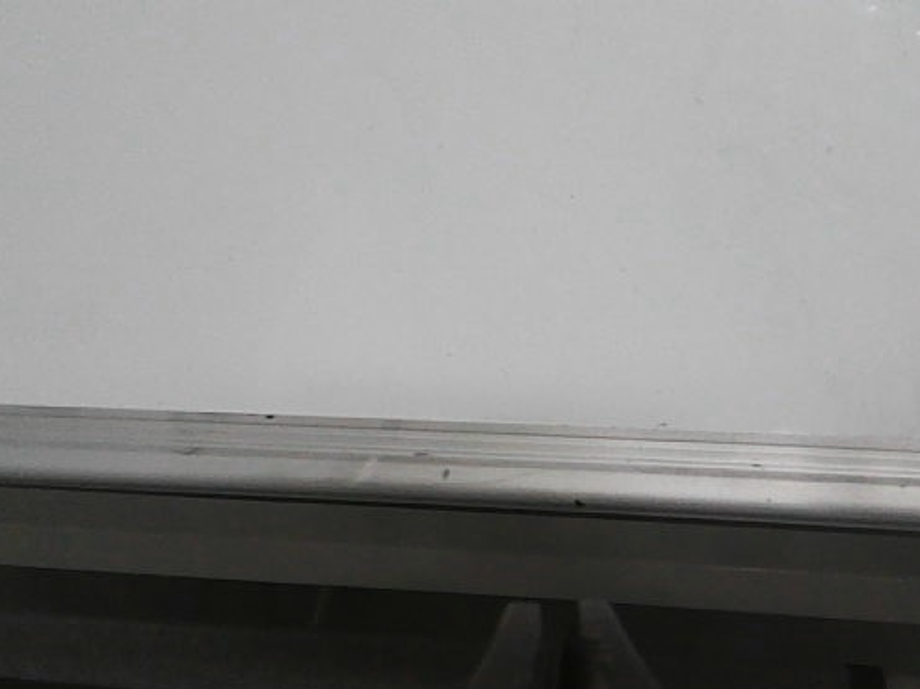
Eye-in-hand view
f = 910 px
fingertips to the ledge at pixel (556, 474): 110 mm
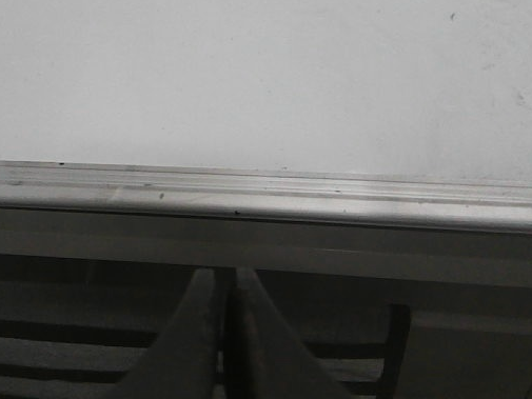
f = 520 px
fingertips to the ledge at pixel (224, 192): 111 mm
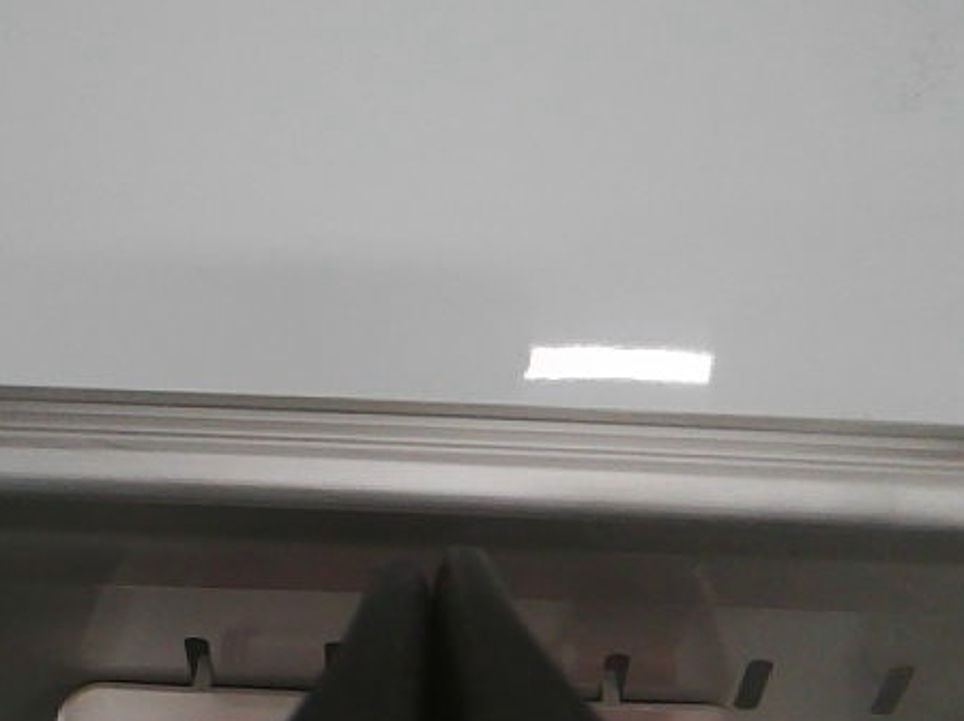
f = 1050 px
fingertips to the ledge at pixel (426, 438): 84 mm
